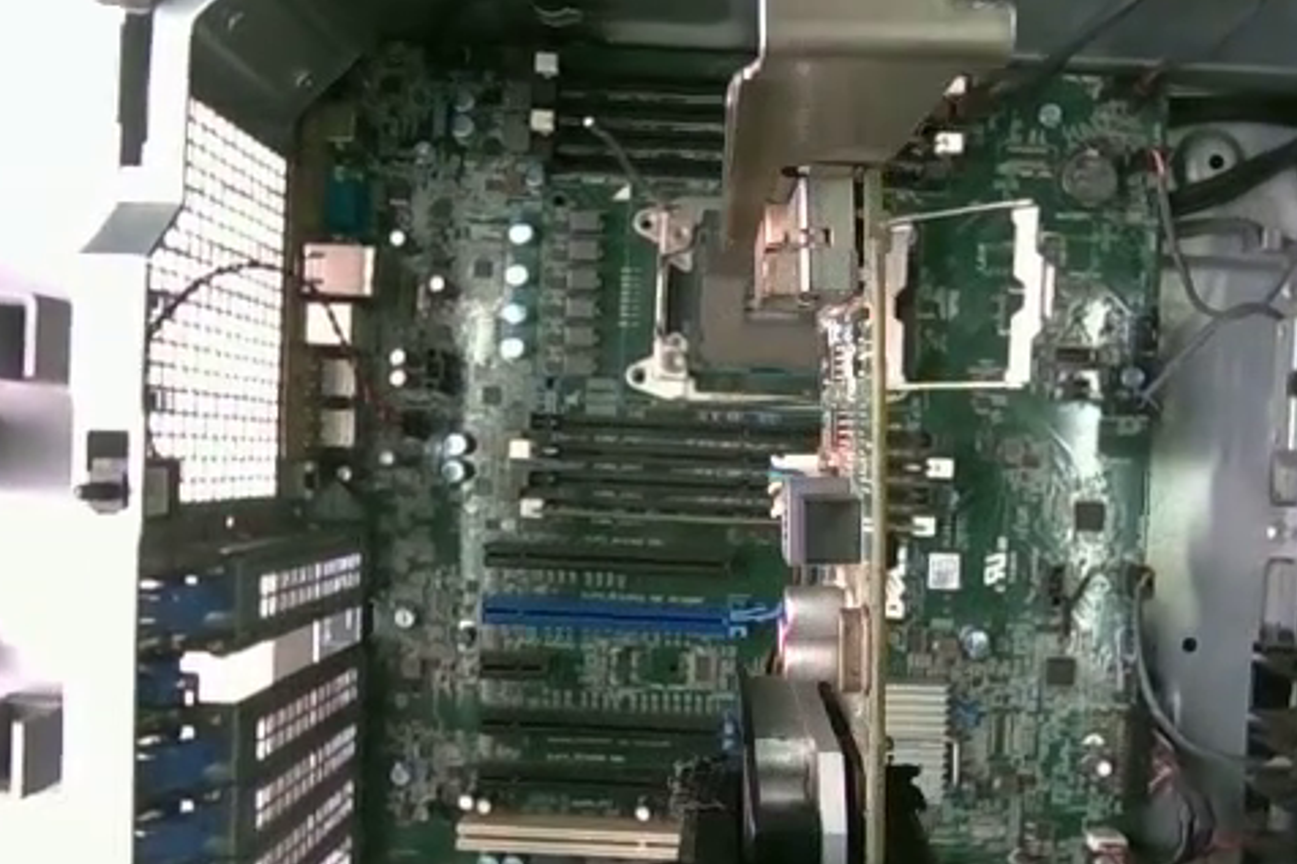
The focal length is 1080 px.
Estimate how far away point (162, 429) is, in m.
0.283
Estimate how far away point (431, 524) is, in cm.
39.6
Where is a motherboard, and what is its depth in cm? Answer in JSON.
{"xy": [570, 418], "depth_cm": 39.1}
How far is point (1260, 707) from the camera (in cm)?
35.2
